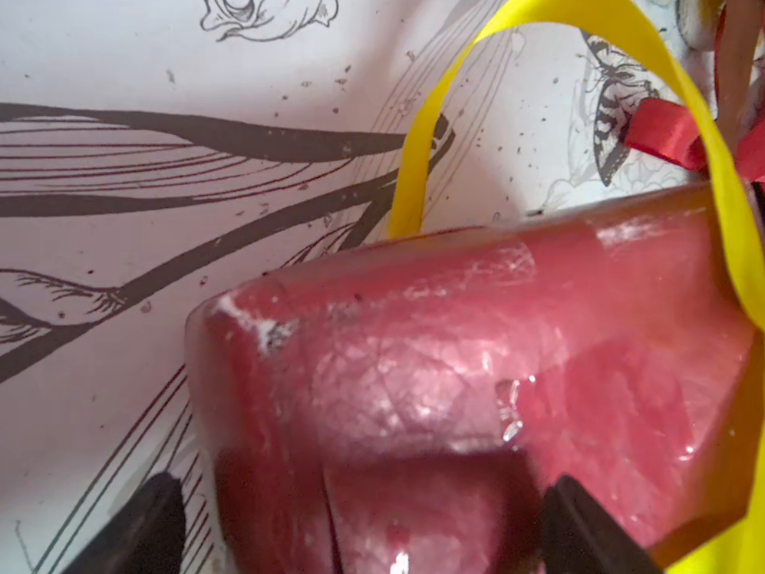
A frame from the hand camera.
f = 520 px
Q1. I'd like the distance from the camera to the dark red gift box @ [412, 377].
A1. About 8.3 cm

Q2. How far do you have to raise or lower the gripper, in its own frame, to point straight at the dark red gift box?
A2. Up by 2.8 cm

Q3. how far is the dark red gift box off the gripper centerline, left or right?
A3. Right by 0.8 cm

